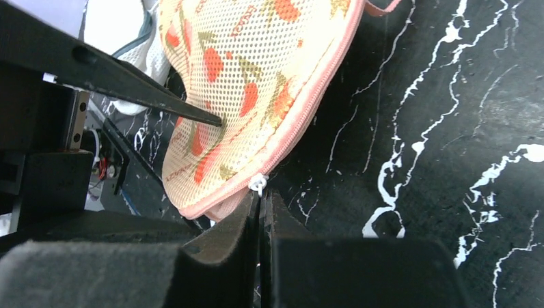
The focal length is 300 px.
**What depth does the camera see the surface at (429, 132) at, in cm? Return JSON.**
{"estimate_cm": 17.8}

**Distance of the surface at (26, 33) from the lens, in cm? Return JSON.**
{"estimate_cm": 11.8}

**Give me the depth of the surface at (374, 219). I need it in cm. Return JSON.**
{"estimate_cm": 19.7}

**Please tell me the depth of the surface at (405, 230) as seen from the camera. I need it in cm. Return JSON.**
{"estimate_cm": 18.4}

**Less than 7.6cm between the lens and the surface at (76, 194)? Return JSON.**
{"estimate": false}

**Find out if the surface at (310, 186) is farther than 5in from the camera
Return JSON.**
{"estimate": true}

